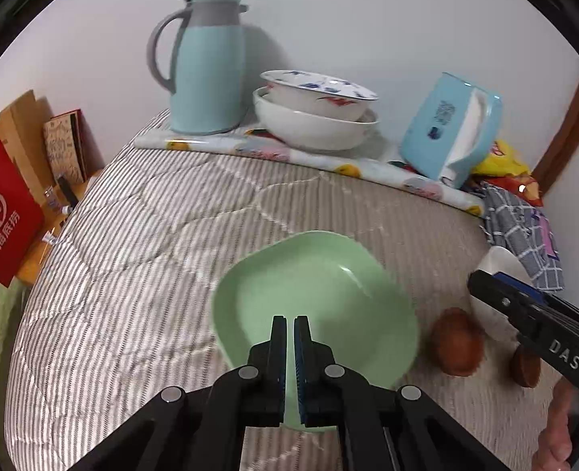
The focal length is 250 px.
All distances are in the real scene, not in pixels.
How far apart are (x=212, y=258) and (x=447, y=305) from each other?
26.5cm

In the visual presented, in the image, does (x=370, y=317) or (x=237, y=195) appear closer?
(x=370, y=317)

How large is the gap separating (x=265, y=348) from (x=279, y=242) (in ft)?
0.393

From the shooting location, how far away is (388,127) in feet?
1.525

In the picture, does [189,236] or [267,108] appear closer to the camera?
[189,236]

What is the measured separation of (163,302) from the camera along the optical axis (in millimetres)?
193

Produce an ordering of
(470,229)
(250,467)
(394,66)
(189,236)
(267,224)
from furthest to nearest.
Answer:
(394,66)
(470,229)
(267,224)
(189,236)
(250,467)

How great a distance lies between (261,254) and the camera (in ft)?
0.641

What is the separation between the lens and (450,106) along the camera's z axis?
0.970 ft

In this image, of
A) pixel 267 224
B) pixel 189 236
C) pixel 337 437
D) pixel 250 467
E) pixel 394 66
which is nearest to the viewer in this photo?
pixel 250 467

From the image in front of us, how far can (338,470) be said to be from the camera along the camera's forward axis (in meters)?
0.123

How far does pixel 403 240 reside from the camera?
28.6cm

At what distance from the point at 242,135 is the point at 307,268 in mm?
251

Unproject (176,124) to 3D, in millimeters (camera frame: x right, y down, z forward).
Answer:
(-184, -188, 348)

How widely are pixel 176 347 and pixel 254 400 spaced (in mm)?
142

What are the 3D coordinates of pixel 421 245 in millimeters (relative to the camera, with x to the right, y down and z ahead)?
(170, 10, 286)

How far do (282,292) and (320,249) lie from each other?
0.165 feet

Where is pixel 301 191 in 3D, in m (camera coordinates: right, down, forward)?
(0.015, -0.055, 0.308)

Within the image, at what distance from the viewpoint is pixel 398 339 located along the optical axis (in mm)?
166

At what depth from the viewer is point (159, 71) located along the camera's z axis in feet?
0.863

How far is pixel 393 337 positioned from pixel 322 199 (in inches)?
7.39

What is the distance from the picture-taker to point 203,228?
25.0cm
